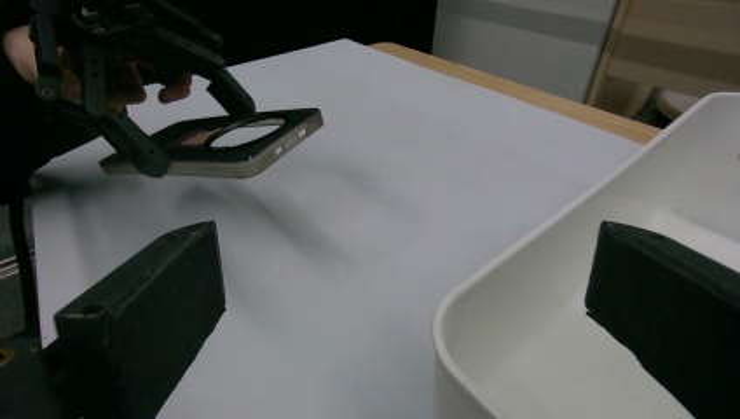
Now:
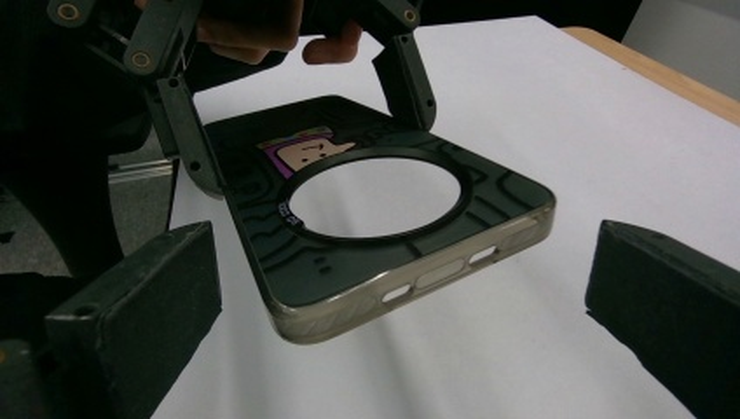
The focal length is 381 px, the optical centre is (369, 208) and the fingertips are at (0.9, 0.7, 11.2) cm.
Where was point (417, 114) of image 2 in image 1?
[246, 106]
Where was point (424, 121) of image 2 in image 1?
[251, 108]
